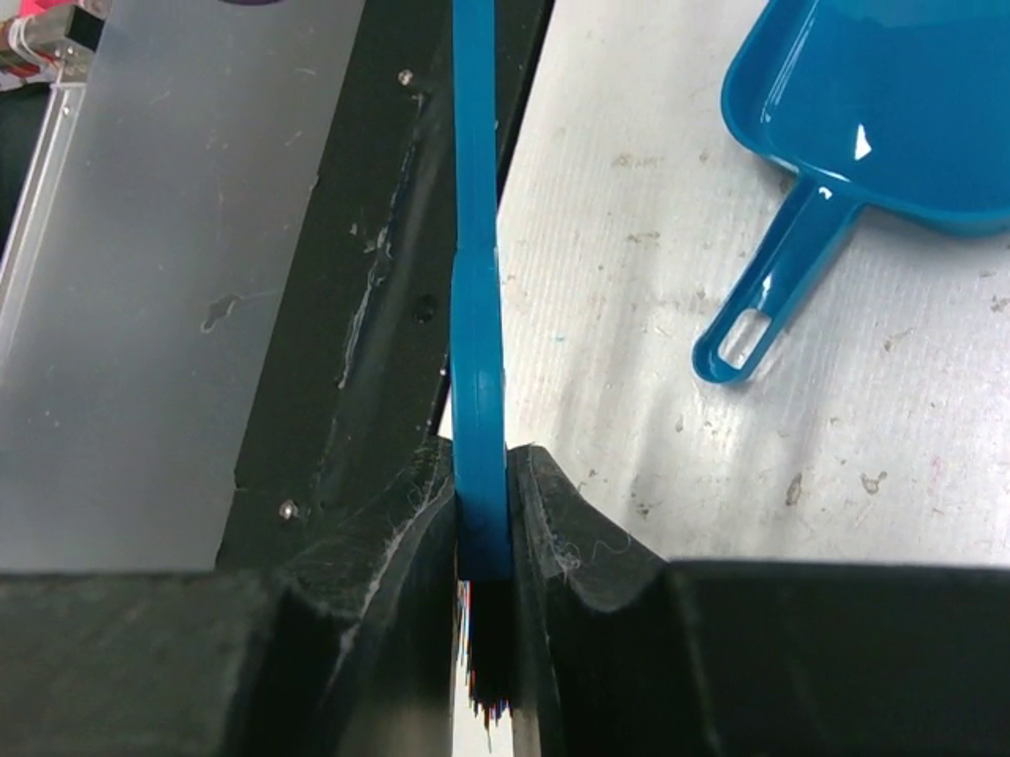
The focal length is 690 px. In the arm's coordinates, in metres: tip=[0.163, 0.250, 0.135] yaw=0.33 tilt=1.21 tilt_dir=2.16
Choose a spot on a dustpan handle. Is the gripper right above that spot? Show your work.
Dustpan handle: pixel (810, 227)
Where the gripper would land: (679, 499)
Offset right in the picture: about 0.058 m
Offset up in the picture: about 0.085 m
Picture right, in the arm's axes = (cos(yaw), sin(yaw)) = (cos(0.33), sin(0.33)) = (0.946, 0.324)
Picture up, in the arm's axes = (-sin(yaw), cos(yaw)) = (-0.324, 0.946)
Move = offset right * picture right + offset up * picture up = 0.058 * (0.946, 0.324) + 0.085 * (-0.324, 0.946) = (0.027, 0.099) m
New position = tip + move = (0.163, 0.250) + (0.027, 0.099) = (0.190, 0.349) m
Distance to move = sqrt(0.027^2 + 0.099^2) = 0.103 m
Lined up (within 0.02 m)? 0.103 >= 0.02, so no
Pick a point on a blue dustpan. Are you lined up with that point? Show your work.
Blue dustpan: pixel (941, 109)
Where the gripper would land: (679, 499)
Offset right in the picture: about 0.101 m
Offset up in the picture: about 0.121 m
Picture right, in the arm's axes = (cos(yaw), sin(yaw)) = (cos(0.33), sin(0.33)) = (0.946, 0.324)
Picture up, in the arm's axes = (-sin(yaw), cos(yaw)) = (-0.324, 0.946)
Move = offset right * picture right + offset up * picture up = 0.101 * (0.946, 0.324) + 0.121 * (-0.324, 0.946) = (0.056, 0.147) m
New position = tip + move = (0.163, 0.250) + (0.056, 0.147) = (0.219, 0.397) m
Distance to move = sqrt(0.056^2 + 0.147^2) = 0.157 m
Lined up (within 0.02 m)? 0.157 >= 0.02, so no
